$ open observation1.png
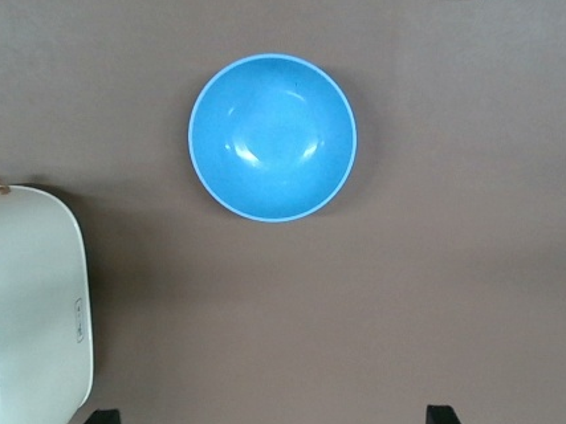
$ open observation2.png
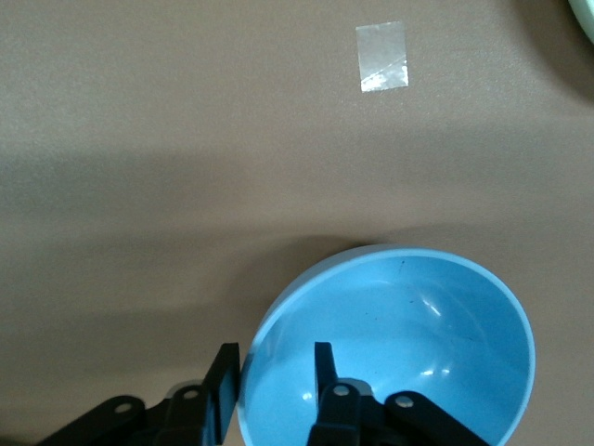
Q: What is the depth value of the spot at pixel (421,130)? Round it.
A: 19 cm
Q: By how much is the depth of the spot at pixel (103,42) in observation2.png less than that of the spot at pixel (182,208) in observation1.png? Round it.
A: 33 cm
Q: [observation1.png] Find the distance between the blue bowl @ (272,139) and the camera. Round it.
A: 45 cm
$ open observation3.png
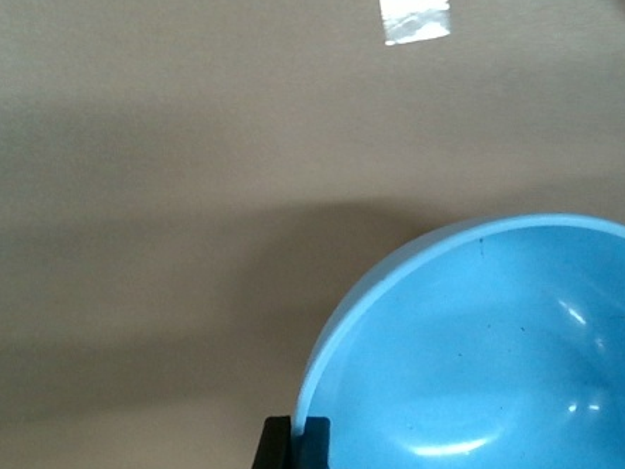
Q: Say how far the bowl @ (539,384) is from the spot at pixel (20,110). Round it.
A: 21 cm
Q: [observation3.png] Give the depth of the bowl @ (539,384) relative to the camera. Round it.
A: 19 cm
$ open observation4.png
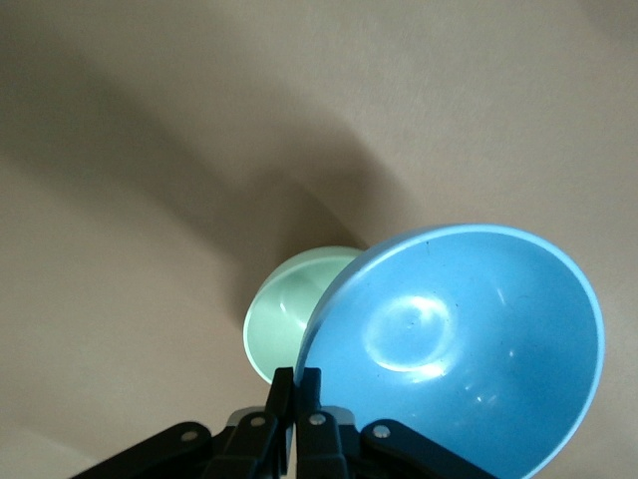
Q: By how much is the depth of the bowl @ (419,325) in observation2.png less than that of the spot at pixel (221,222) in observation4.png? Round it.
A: 11 cm
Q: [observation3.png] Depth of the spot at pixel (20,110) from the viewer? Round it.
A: 19 cm
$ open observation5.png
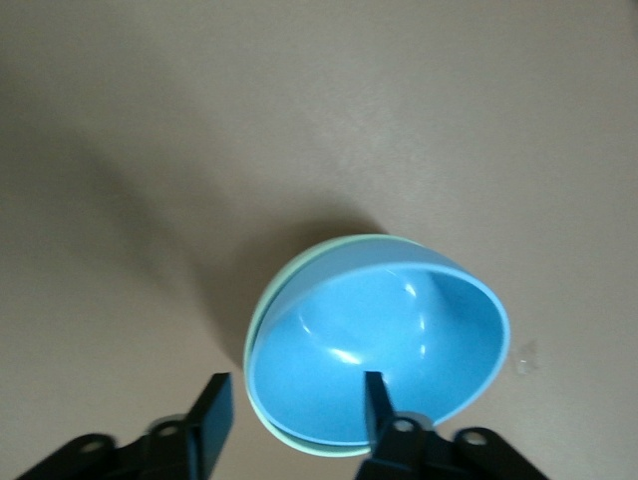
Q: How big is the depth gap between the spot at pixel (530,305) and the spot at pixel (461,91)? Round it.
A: 5 cm
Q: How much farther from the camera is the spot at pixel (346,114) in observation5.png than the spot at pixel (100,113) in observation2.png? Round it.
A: 7 cm
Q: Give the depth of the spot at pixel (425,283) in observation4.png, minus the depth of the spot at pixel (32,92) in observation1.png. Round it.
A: -29 cm
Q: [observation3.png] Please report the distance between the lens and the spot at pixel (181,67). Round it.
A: 20 cm
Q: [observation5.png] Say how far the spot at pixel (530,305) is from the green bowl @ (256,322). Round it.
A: 21 cm
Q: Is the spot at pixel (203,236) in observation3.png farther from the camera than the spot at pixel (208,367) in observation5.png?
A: no
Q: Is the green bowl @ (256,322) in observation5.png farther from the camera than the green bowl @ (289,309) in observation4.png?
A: no
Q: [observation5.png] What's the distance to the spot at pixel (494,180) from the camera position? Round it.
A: 26 cm
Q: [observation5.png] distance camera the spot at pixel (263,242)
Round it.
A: 25 cm
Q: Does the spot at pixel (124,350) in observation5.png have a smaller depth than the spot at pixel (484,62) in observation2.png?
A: no
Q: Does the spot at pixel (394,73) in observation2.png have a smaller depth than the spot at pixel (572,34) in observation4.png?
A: yes
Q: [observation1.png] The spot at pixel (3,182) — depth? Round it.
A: 48 cm
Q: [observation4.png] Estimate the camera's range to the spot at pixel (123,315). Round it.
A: 33 cm
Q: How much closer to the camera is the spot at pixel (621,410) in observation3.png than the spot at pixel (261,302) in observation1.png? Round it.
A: 33 cm
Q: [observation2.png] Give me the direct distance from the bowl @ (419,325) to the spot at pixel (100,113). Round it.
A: 19 cm
